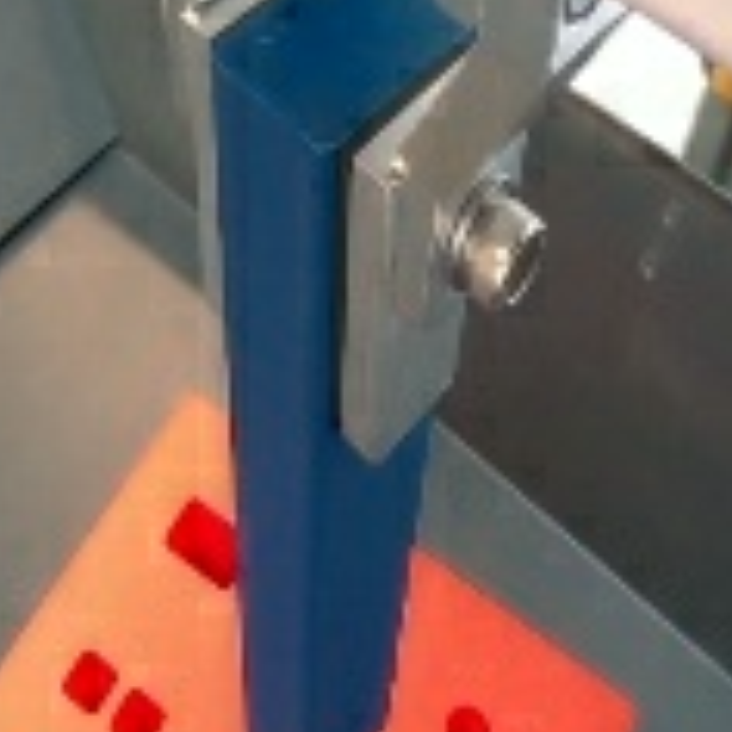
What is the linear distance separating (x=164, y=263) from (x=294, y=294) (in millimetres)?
451

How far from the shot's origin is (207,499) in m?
0.436

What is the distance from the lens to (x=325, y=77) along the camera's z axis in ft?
0.403

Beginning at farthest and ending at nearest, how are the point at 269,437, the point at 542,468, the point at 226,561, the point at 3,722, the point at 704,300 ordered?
the point at 542,468, the point at 226,561, the point at 704,300, the point at 3,722, the point at 269,437

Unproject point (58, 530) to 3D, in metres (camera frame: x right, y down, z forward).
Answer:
(-0.156, 0.062, 0.476)

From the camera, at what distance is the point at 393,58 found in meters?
0.125

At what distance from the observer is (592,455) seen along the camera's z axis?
476 mm

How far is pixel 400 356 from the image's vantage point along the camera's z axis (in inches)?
5.40

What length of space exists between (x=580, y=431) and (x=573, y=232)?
0.076 m

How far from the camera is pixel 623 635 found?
1.569 ft

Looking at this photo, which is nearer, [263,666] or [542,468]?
[263,666]

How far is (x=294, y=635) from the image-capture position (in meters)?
0.184

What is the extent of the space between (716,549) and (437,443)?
0.146m

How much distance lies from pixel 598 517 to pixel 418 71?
38.9cm

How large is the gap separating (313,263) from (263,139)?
0.014 m

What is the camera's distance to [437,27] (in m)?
0.128

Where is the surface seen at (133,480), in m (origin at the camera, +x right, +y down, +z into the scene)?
(-0.107, 0.040, 0.437)

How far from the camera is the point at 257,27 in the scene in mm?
126

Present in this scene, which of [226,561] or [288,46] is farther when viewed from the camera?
[226,561]

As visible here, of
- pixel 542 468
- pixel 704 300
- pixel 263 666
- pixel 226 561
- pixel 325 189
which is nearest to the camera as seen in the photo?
pixel 325 189

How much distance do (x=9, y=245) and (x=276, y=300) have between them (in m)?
0.476

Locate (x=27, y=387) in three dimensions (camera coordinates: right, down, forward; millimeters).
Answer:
(-185, 9, 518)

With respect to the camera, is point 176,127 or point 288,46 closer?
point 288,46
